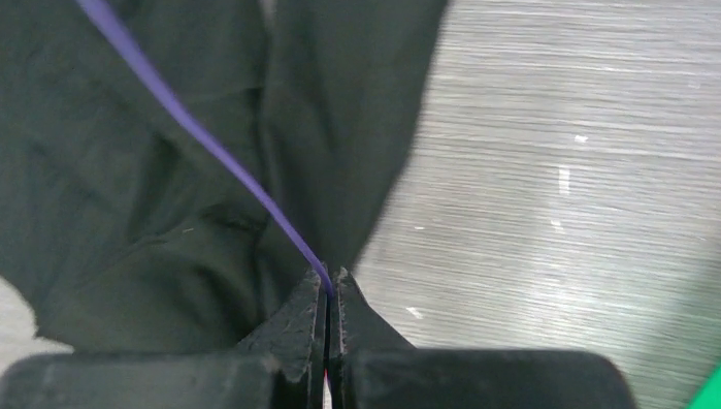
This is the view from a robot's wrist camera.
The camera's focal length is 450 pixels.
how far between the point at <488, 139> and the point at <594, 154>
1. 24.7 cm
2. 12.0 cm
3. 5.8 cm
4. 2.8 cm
3
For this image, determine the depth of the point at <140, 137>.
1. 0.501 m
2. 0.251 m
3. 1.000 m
2
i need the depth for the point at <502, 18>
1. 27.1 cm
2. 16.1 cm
1
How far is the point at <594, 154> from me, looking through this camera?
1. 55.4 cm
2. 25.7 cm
2
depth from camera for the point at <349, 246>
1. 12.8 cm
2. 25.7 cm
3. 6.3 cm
2
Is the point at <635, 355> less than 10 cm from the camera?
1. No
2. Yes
1
